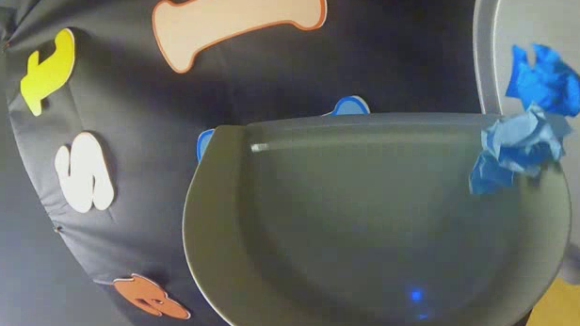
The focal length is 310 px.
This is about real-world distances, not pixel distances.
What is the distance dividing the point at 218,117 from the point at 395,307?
0.486 metres

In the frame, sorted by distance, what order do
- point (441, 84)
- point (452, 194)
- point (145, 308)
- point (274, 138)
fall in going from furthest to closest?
1. point (145, 308)
2. point (441, 84)
3. point (274, 138)
4. point (452, 194)

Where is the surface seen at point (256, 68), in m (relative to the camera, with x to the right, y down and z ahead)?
(-0.063, -0.186, 0.498)

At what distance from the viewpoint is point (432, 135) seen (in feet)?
0.522

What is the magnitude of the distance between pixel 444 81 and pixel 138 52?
0.585 metres

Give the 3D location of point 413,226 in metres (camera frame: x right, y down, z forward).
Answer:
(0.066, 0.038, 0.148)

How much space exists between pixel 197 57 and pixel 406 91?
14.78 inches

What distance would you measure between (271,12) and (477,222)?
487mm

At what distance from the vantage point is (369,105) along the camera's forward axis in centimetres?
47.6

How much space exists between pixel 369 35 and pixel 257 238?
41.6 cm

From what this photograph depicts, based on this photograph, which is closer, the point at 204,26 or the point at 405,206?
the point at 405,206

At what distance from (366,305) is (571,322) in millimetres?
486

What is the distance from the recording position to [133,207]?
657mm

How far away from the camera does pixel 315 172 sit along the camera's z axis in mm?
179

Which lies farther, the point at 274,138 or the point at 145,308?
the point at 145,308

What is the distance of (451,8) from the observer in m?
0.388

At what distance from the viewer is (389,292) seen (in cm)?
13.5

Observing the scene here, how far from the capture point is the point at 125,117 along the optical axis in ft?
1.919

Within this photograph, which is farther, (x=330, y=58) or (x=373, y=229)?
(x=330, y=58)

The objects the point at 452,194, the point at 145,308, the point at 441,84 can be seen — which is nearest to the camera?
the point at 452,194

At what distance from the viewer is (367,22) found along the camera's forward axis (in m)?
0.433

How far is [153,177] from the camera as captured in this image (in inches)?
24.16

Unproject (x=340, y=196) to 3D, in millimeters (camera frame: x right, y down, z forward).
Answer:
(29, 21, 169)
